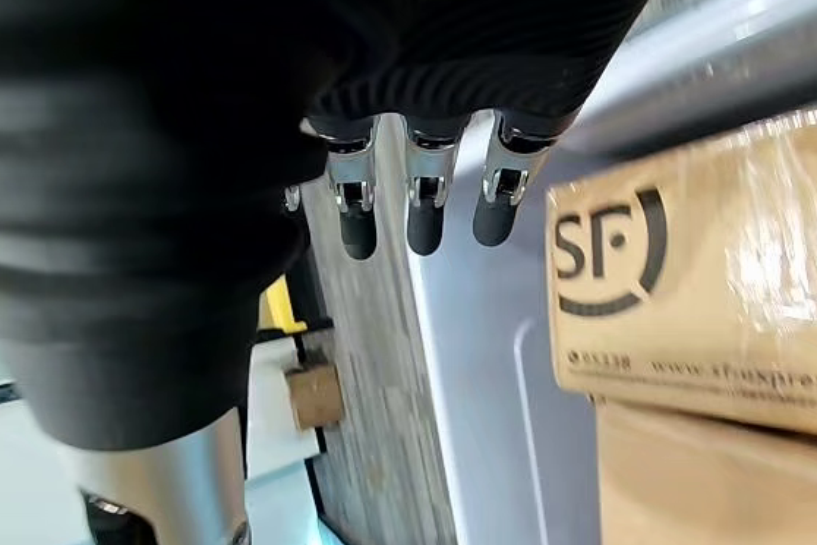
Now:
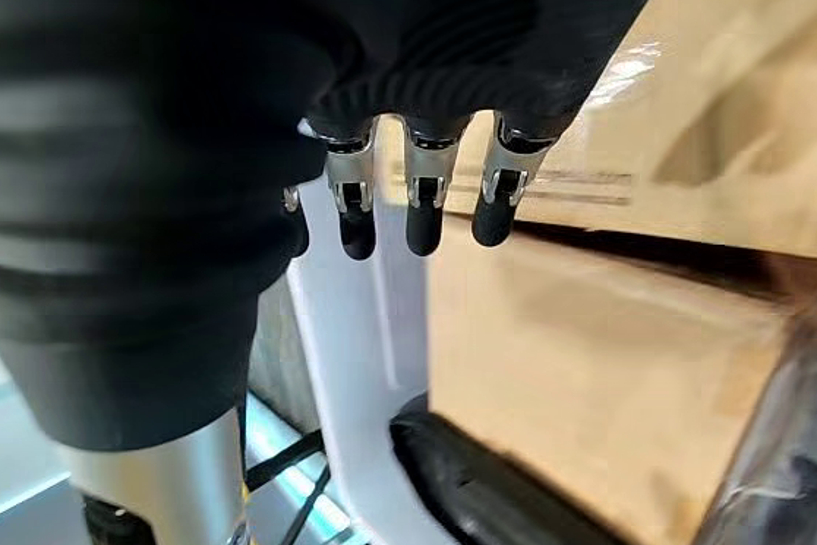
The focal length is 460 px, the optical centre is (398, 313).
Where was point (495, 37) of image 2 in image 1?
on the gripper
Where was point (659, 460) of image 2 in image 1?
out of view
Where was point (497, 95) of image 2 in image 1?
on the gripper
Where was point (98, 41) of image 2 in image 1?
on the gripper
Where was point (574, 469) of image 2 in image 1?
out of view
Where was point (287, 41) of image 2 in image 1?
on the gripper
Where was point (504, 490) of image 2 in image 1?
out of view
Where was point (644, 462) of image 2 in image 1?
out of view
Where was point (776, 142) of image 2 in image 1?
out of view
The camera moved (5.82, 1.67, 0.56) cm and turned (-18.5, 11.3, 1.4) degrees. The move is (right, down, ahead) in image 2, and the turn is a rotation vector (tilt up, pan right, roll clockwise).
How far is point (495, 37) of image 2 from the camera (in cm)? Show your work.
Same point in image 1: it moves with the camera, so can't triangulate
Estimated depth ≈ 6.7 cm
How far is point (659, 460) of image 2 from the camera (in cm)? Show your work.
Same point in image 1: out of view, so can't triangulate
Estimated depth ≈ 27.8 cm
